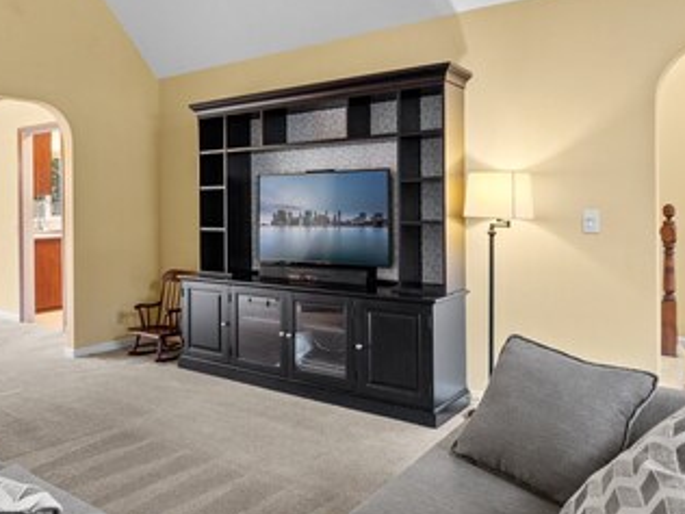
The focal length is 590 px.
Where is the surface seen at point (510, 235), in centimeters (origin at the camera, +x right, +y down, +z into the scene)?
(107, -16, 399)

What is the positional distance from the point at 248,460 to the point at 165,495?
0.51m

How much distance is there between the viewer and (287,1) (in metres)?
4.33

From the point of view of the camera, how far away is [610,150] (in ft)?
11.9

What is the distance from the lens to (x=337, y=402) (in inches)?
158

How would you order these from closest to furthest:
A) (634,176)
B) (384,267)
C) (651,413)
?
1. (651,413)
2. (634,176)
3. (384,267)

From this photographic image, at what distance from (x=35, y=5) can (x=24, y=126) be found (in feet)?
7.86

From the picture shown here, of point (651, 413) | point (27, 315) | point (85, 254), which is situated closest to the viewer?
point (651, 413)

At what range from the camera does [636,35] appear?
11.4ft

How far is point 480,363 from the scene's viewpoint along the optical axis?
4142mm

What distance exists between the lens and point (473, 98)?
4.01m

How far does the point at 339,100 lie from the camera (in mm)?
4326

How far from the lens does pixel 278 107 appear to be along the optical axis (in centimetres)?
447

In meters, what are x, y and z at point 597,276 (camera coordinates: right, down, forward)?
(1.50, 0.10, 3.74)

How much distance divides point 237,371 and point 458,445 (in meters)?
2.64

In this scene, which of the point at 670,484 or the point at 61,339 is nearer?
the point at 670,484

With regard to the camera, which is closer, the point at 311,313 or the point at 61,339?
the point at 311,313

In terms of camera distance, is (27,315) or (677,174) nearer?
(677,174)

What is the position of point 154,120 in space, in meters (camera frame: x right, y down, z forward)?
(-1.86, -1.36, 5.55)

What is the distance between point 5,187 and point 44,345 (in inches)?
94.9

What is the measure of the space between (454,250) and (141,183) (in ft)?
10.2

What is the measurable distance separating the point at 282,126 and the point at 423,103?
48.7 inches

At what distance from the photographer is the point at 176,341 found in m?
5.25
